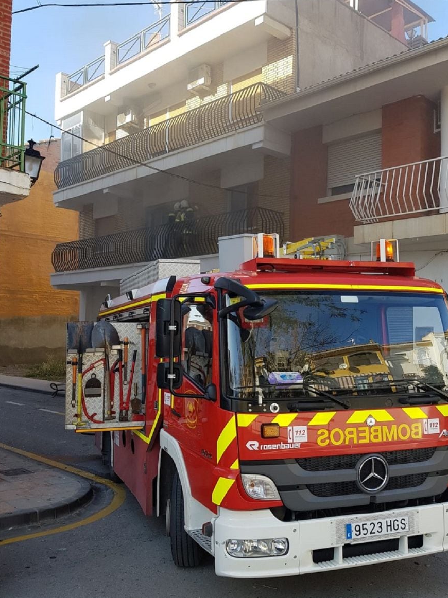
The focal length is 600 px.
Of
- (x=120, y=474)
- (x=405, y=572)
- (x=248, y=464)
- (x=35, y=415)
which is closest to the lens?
(x=248, y=464)

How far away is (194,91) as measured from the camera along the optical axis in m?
17.8

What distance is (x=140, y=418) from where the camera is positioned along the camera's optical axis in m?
5.77

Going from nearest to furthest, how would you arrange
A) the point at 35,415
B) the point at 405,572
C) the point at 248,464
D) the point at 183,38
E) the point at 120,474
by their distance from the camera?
the point at 248,464, the point at 405,572, the point at 120,474, the point at 35,415, the point at 183,38

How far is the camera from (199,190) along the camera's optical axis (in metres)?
17.4

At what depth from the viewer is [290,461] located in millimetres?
3778

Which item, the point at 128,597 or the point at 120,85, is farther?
the point at 120,85

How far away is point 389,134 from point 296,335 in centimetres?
948

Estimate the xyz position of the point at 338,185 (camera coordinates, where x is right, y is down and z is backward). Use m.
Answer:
(2.56, -2.54, -13.45)

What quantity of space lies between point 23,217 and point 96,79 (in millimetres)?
8398

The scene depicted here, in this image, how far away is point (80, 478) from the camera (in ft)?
25.1

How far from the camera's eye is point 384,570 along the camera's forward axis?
4.64m

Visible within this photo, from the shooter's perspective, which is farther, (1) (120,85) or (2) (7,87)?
(1) (120,85)

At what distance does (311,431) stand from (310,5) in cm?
1514

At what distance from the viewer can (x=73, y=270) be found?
67.7 feet

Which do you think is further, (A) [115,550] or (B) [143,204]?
(B) [143,204]

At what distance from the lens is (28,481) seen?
7.37 metres

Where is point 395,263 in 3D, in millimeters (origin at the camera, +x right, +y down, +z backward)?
(1376, -287, -4837)

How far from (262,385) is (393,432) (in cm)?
93

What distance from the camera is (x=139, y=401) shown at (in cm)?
582

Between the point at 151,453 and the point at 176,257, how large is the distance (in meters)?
12.1

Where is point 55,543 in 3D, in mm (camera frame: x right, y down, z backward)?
(-1552, 2253, -5446)

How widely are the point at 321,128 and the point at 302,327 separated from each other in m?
10.7
